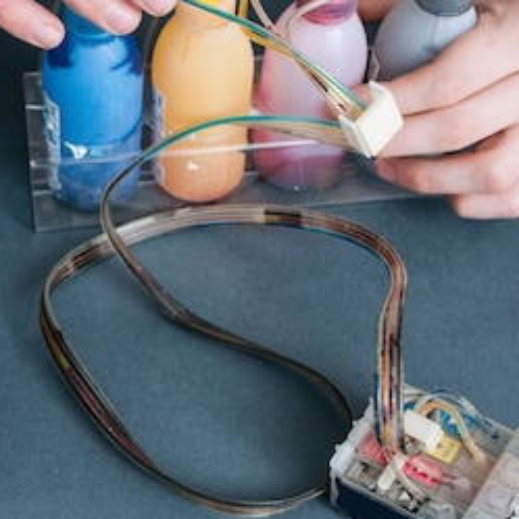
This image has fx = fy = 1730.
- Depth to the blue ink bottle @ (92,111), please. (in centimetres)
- That's 91.4 cm.
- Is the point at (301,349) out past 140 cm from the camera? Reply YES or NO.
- NO
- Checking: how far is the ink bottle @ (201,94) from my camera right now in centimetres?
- The ink bottle @ (201,94) sits about 90.8 cm away.
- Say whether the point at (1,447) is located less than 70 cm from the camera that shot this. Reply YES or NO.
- NO
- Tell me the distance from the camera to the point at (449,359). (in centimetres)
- Approximately 90.6 cm.
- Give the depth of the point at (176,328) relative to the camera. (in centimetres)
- I'd estimate 93.2 cm.
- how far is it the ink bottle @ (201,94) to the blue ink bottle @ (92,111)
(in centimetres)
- roughly 5.8 cm
